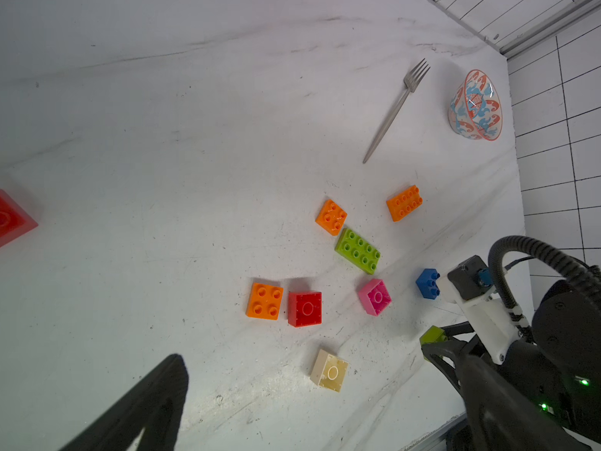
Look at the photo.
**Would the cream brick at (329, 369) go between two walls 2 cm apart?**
nope

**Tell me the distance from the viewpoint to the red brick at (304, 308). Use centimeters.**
28.2 cm

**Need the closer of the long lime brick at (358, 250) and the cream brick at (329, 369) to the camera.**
the cream brick

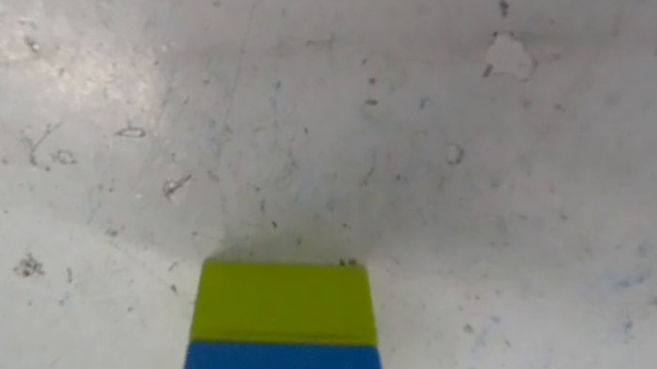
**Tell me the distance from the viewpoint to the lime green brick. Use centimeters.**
10.8 cm

